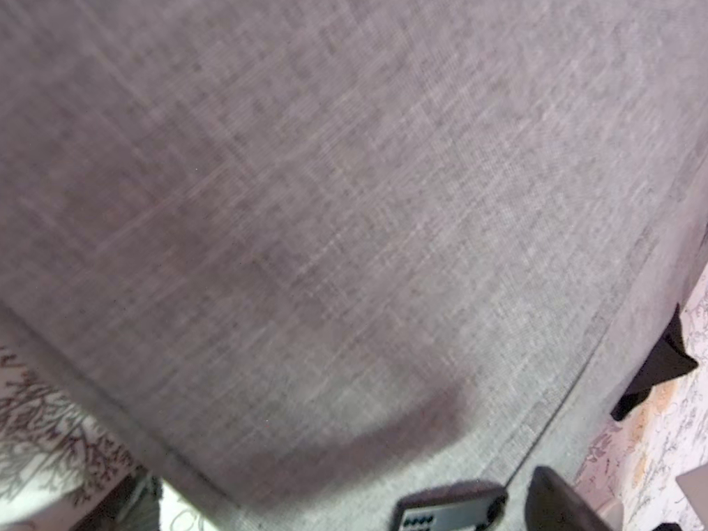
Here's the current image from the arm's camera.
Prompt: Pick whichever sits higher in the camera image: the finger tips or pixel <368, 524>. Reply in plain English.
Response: In the camera image, the finger tips appear higher than pixel <368, 524>.

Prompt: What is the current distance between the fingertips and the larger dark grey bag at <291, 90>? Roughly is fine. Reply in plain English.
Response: Straight-line range from the fingertips to the larger dark grey bag at <291, 90>: 8 cm.

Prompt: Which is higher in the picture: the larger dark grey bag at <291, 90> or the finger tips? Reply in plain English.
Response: In the picture, the larger dark grey bag at <291, 90> appears higher than the finger tips.

